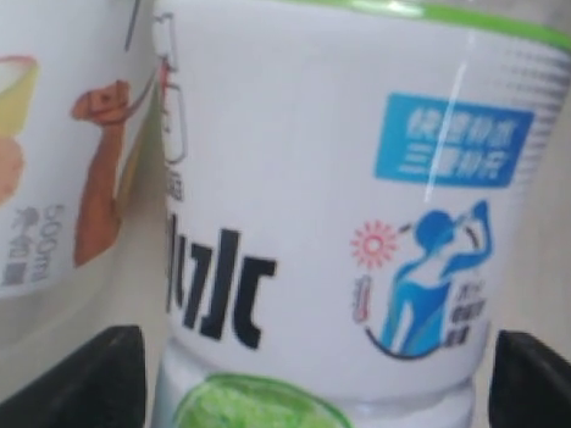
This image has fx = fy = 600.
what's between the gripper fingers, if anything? A white bottle with blue and green printing is between the dark fingertips, though it's not clear if they're touching it.
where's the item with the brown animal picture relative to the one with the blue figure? It's right next to it, on the left.
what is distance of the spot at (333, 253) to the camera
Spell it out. eighty millimetres
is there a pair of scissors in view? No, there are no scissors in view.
